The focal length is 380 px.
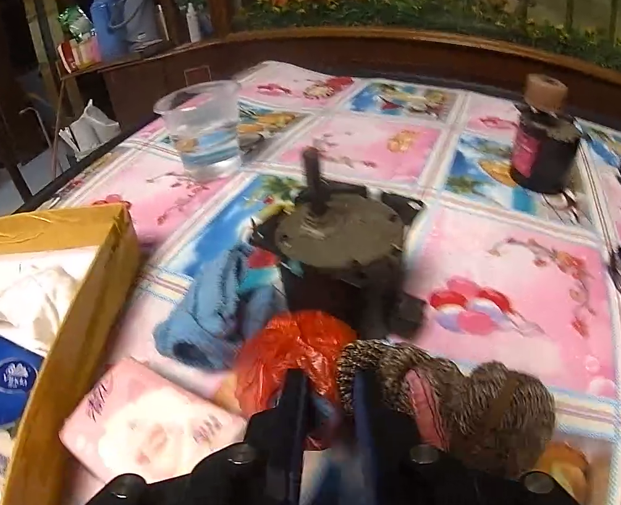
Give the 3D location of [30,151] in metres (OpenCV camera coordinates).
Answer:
(-2.407, -0.920, 2.532)

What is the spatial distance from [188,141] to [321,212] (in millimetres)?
192

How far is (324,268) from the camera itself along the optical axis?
145 millimetres

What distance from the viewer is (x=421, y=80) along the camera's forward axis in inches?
20.47

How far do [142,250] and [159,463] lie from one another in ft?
0.585

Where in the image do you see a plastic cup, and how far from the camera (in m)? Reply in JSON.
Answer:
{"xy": [205, 133], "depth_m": 0.300}

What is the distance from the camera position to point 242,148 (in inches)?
14.66

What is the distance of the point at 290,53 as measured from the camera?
3.998 ft

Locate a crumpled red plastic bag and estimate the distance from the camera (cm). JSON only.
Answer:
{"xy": [295, 349], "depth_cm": 13.0}

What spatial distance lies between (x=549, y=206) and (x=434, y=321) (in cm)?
16.1

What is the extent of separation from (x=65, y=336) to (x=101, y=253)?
0.191 ft

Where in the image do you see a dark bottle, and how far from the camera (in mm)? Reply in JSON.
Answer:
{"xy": [545, 145], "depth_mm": 247}

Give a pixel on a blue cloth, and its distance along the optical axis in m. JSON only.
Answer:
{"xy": [208, 318], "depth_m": 0.158}

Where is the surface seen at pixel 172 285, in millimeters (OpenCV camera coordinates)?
(-88, 20, 230)

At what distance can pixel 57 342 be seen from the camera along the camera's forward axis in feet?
0.486

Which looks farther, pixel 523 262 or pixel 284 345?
pixel 523 262

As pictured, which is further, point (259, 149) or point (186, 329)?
point (259, 149)

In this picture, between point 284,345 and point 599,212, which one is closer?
point 284,345

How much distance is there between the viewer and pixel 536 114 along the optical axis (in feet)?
0.835

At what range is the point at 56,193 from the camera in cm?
34.6

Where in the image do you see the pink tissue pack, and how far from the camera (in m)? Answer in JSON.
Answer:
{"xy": [146, 423], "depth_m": 0.133}

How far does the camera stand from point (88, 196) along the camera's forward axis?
0.324 meters
